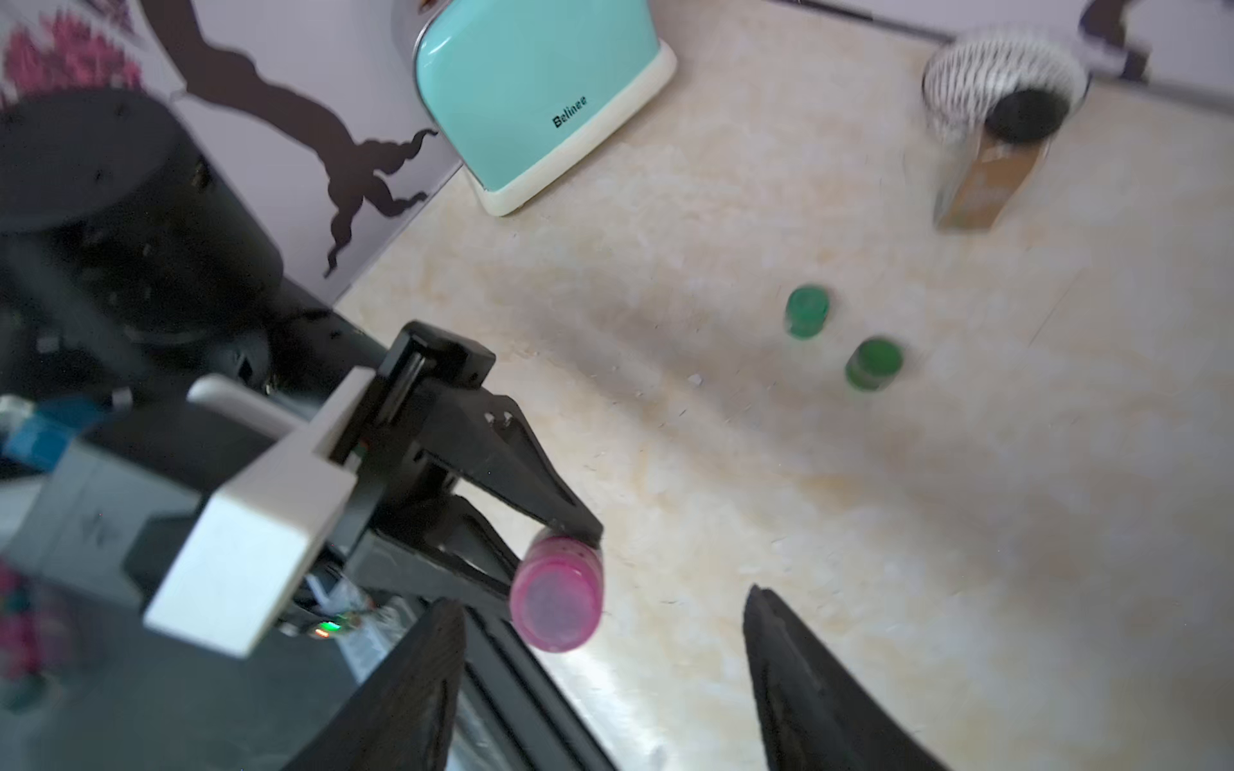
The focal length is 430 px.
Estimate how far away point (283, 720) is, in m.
0.394
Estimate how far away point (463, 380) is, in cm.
18.0
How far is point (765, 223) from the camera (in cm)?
44.5
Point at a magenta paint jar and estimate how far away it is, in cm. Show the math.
Location: (559, 576)
Endpoints: (514, 578), (602, 611)
Span in the image = √((602 − 514)² + (611 − 578)²) = 94 px
Physical span ≈ 3.2 cm
Distance = focal length × physical span / span in the image = 430 × 3.2 / 94 = 14.6 cm
